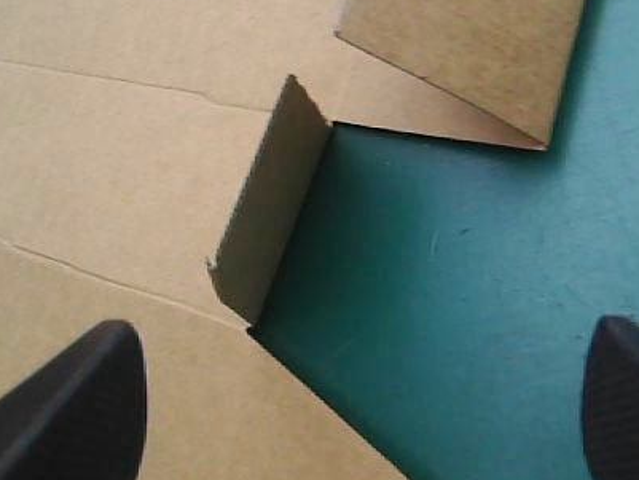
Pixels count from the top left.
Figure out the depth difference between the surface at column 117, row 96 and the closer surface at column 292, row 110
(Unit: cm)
The gap is 12.7 cm.
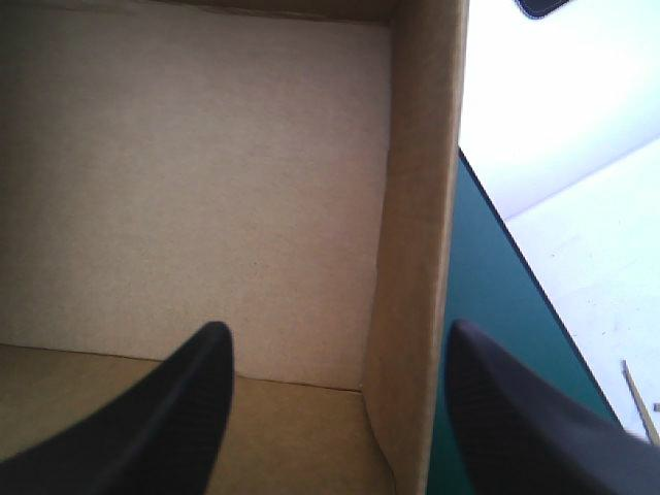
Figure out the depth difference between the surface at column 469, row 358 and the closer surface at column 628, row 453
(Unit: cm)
The gap is 3.4 cm.
